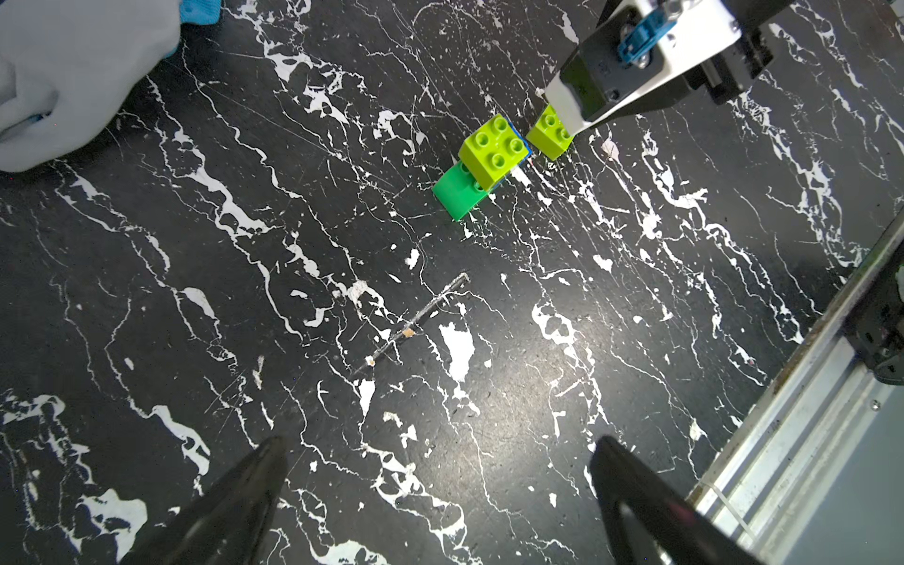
Prompt: From the tips of the fingers, how far forward along the approach axis is the grey glove at 80,50?
A. 12 inches
B. 7 inches
C. 2 inches
D. 4 inches
Response: B.

Prompt: Lateral offset, tool tip to the grey glove at 80,50?
A. left by 9 inches
B. right by 9 inches
Response: A.

Prompt: Left or right: where is the lime-green lego brick at 494,149 relative to the jaws?
A. left
B. right
Response: B.

Prompt: If the end effector travels 10 inches straight along where it's pointed, does it stop short of the lime-green lego brick at 494,149?
A. Yes
B. No
Response: B.

